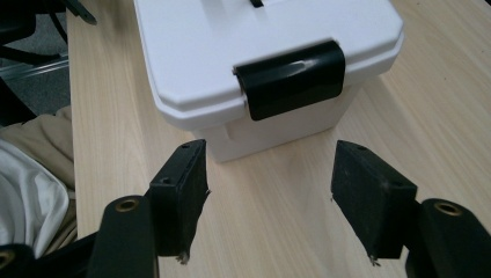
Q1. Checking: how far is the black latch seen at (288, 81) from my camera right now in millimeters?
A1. Approximately 159 millimeters.

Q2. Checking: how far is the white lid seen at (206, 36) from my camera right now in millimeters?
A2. Approximately 171 millimeters.

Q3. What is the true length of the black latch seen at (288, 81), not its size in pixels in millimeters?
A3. Approximately 66 millimeters.

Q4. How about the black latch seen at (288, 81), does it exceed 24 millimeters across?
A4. Yes.

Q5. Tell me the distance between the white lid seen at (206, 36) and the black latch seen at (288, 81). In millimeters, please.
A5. Approximately 65 millimeters.

